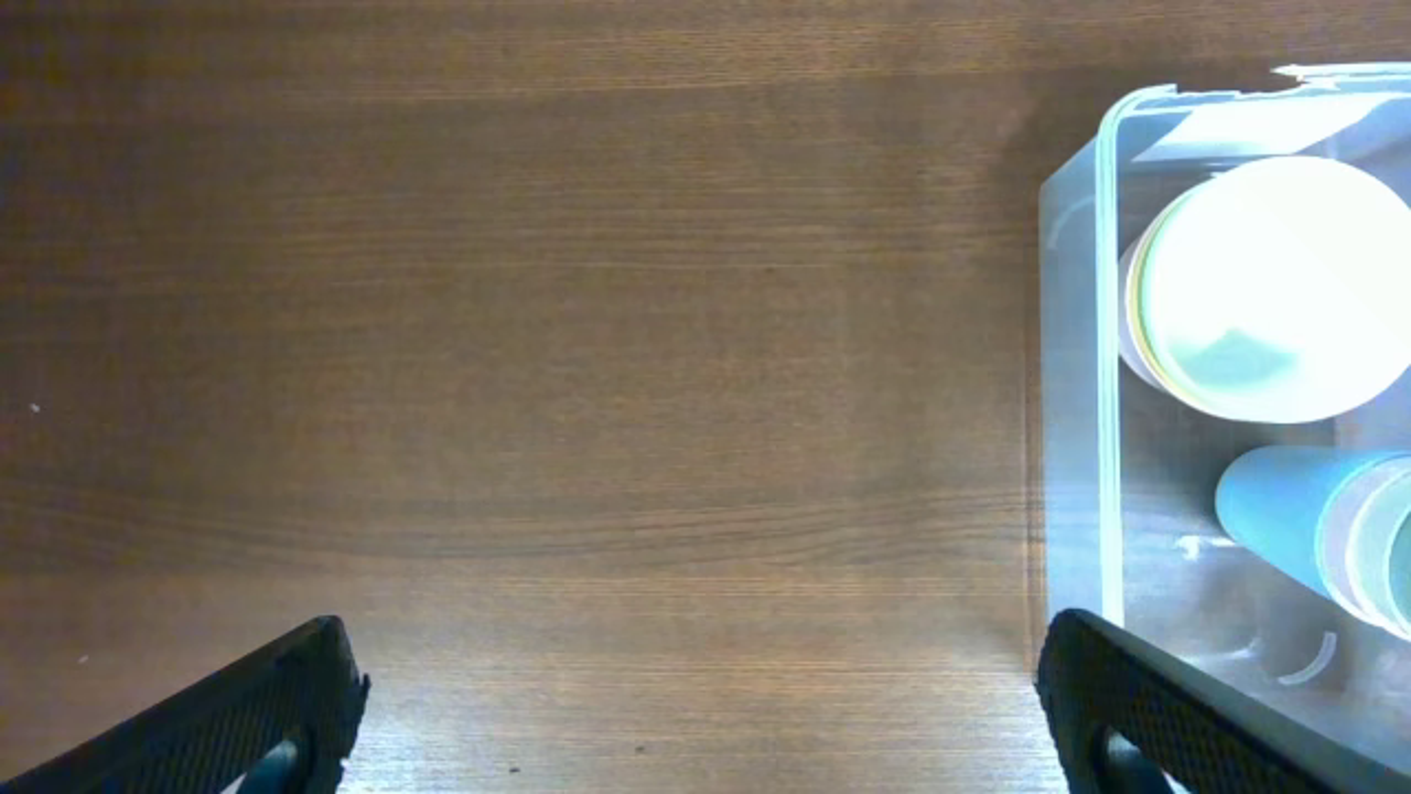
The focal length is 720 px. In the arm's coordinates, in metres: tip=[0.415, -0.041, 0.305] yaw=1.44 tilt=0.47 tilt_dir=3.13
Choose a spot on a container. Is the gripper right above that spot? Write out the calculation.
Container: at (1149, 565)
Going straight down, the gripper lands at: (740, 463)
Gap right in the image ≈ 0.230 m
Gap up in the image ≈ -0.053 m
Image right, in the arm's axes = (cos(yaw), sin(yaw)) = (cos(1.44), sin(1.44)) = (0.130, 0.991)
Image up, in the arm's axes = (-sin(yaw), cos(yaw)) = (-0.991, 0.130)
Move = gap right × image right + gap up × image up = 0.230 × (0.130, 0.991) + (-0.053) × (-0.991, 0.130) = (0.082, 0.221) m
Target = tip + move = (0.415, -0.041) + (0.082, 0.221) = (0.497, 0.180) m
Length of the move = √(0.082² + 0.221²) = 0.236 m
Lined up (within 0.02 m)? 0.236 ≥ 0.02, so no
